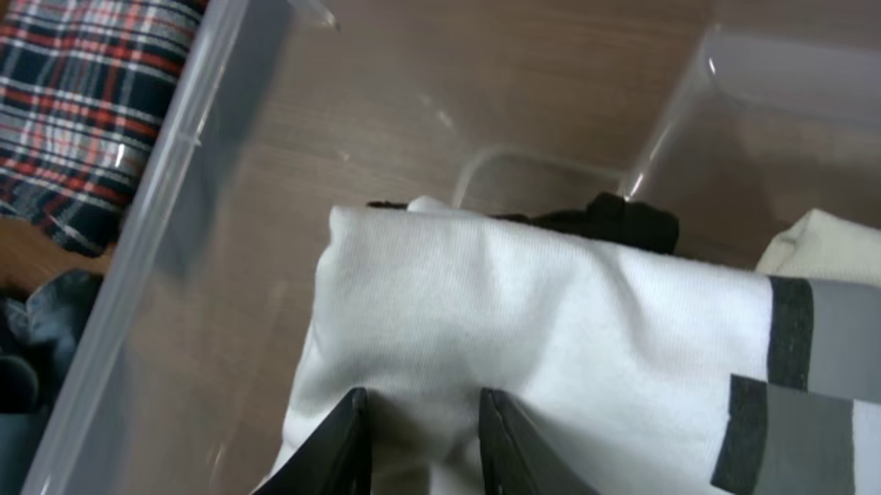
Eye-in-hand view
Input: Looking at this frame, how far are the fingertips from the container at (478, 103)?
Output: Approx. 0.162 m
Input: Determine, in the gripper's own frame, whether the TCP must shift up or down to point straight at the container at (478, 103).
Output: Up
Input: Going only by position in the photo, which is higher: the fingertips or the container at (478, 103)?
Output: The container at (478, 103)
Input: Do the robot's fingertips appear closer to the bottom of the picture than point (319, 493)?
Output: No
